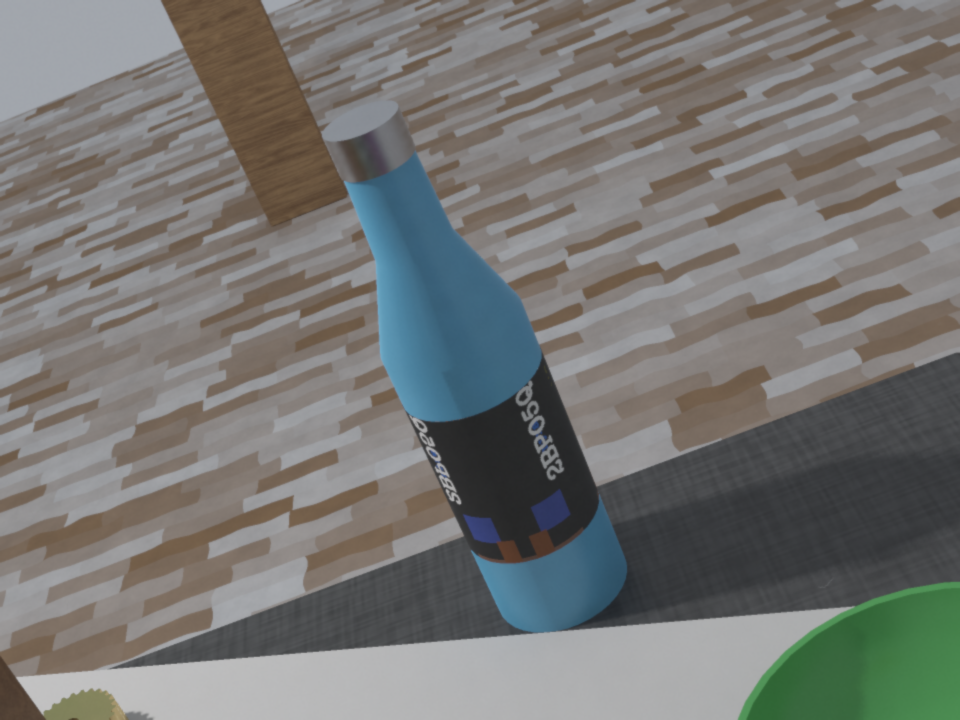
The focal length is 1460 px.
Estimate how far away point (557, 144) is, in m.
3.083
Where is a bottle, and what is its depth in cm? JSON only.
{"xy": [477, 389], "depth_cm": 55.6}
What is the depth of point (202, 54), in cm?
305.9
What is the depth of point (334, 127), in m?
0.534
